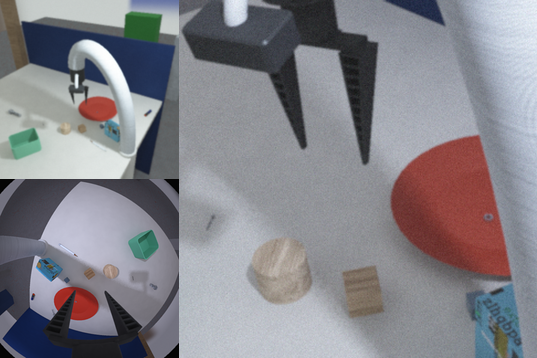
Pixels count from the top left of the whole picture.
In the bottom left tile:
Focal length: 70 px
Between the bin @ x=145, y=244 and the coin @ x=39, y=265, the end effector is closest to the coin.
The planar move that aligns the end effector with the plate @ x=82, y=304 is 3.4 centimeters left and 20.2 centimeters down.
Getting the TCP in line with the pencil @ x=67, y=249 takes 9.6 centimeters left and 9.5 centimeters up.
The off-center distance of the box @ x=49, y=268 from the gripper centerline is 15.3 centimeters left.
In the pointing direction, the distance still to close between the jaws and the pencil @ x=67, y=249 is 19.4 centimeters.
